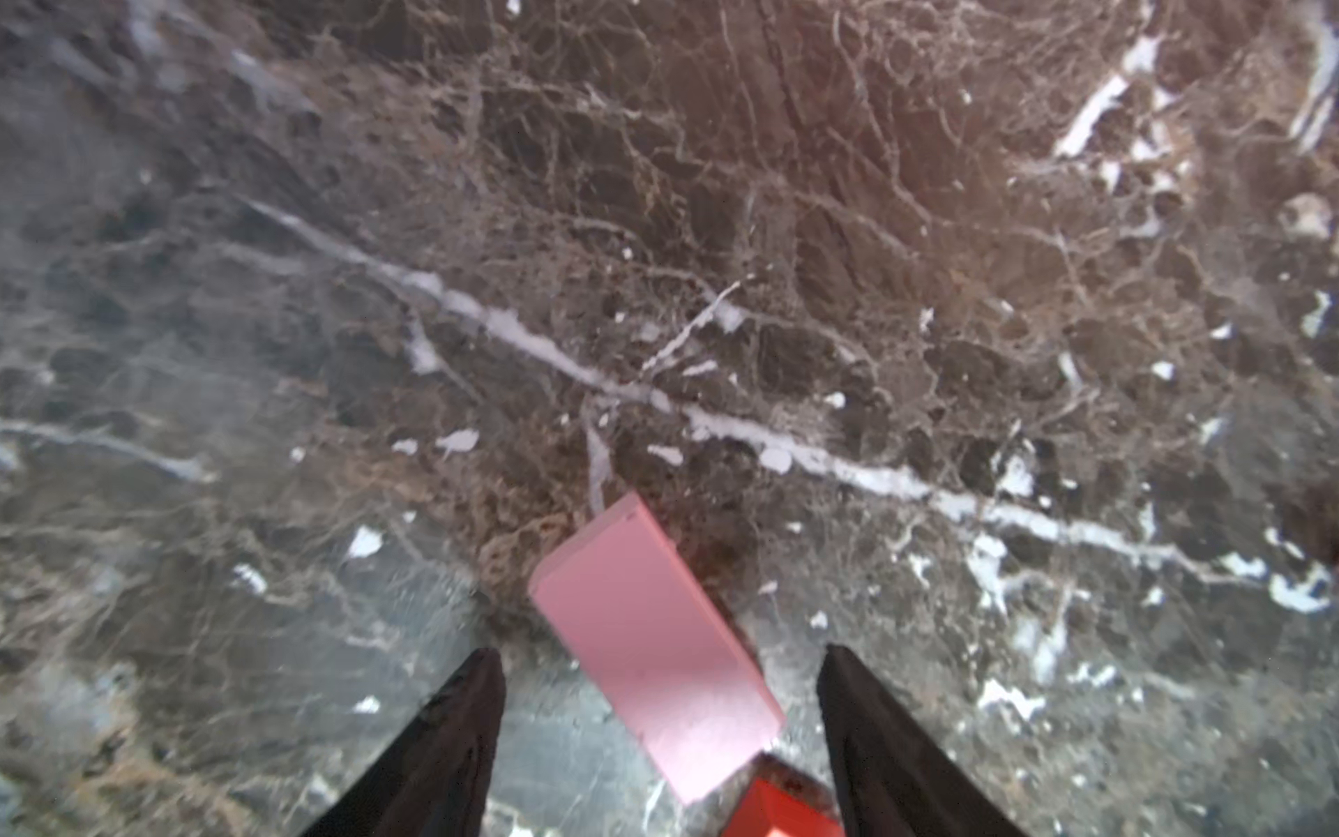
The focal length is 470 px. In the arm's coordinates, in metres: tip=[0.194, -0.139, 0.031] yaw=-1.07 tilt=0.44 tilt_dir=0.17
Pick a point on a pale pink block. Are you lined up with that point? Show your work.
Pale pink block: at (637, 616)
Going straight down, the gripper lands at: (654, 656)
Error right in the picture ≈ -0.004 m
Error up in the picture ≈ 0.008 m
Picture right, in the arm's axes = (cos(yaw), sin(yaw)) = (cos(-1.07), sin(-1.07)) = (0.480, -0.877)
Picture up, in the arm's axes = (-sin(yaw), cos(yaw)) = (0.877, 0.480)
Move = error right * picture right + error up * picture up = -0.004 * (0.480, -0.877) + 0.008 * (0.877, 0.480) = (0.005, 0.007) m
Target = tip + move = (0.194, -0.139) + (0.005, 0.007) = (0.199, -0.132) m
Length of the move = sqrt(0.005^2 + 0.007^2) = 0.009 m
Lined up (within 0.02 m)? 0.009 < 0.02, so yes
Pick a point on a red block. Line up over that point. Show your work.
Red block: at (783, 811)
Going straight down, the gripper lands at: (654, 656)
Error right in the picture ≈ 0.033 m
Error up in the picture ≈ -0.044 m
Picture right, in the arm's axes = (cos(yaw), sin(yaw)) = (cos(-1.07), sin(-1.07)) = (0.480, -0.877)
Picture up, in the arm's axes = (-sin(yaw), cos(yaw)) = (0.877, 0.480)
Move = error right * picture right + error up * picture up = 0.033 * (0.480, -0.877) + (-0.044) * (0.877, 0.480) = (-0.023, -0.050) m
Target = tip + move = (0.194, -0.139) + (-0.023, -0.050) = (0.171, -0.189) m
Length of the move = sqrt((-0.023)^2 + (-0.050)^2) = 0.055 m
Lined up before the move (within 0.02 m)? 0.055 >= 0.02, so no
